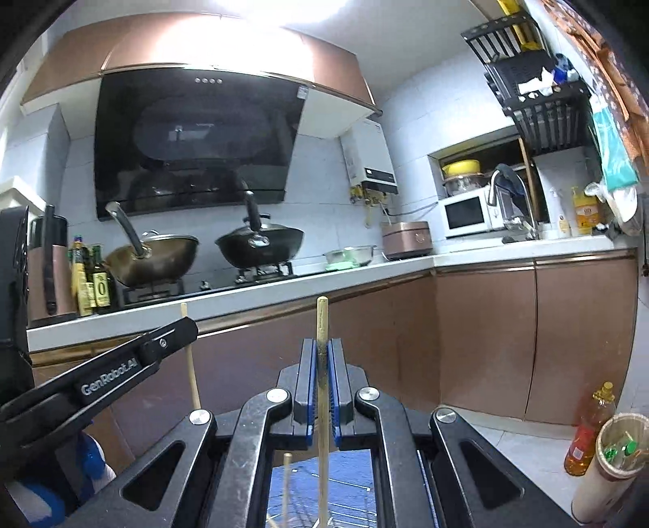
farther from camera (the point at x=531, y=286 vs the point at x=341, y=74):
The point at x=341, y=74.
the point at x=335, y=226 to the point at x=427, y=91 dist:
122.9 cm.
distance from camera to the point at x=335, y=226:
143.1 cm.
spatial distance the point at x=449, y=135 to the point at x=204, y=154:
143.5 cm.
depth of the point at x=427, y=91:
125.0 cm.
the point at x=340, y=416 depth from viewpoint:
7.1 cm.
the point at x=204, y=154 range from camera:
75.9 cm.
the point at x=449, y=135 depth (from camera):
125.1 cm.
